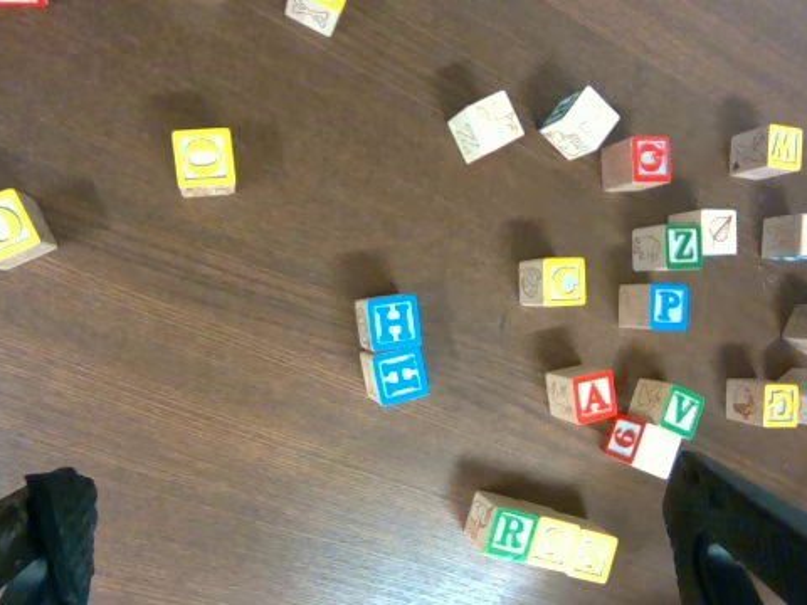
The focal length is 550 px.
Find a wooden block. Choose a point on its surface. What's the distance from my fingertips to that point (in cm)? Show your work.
Where the fingertips would meet: pixel (359, 496), depth ≈ 9.5 cm
Wooden block: pixel (204, 160), depth ≈ 29.0 cm
Ahead = object depth − fingertip depth = 29.0 − 9.5 = 19.5 cm
Right of the fingertips ≈ -8.4 cm
Down from the fingertips ≈ -11.0 cm
Total distance = √(ahead² + right² + down²) = √(19.5² + (-8.4)² + (-11.0)²) = 23.9 cm
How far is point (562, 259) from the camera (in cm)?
34.2
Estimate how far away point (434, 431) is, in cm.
35.4
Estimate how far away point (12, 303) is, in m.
0.294
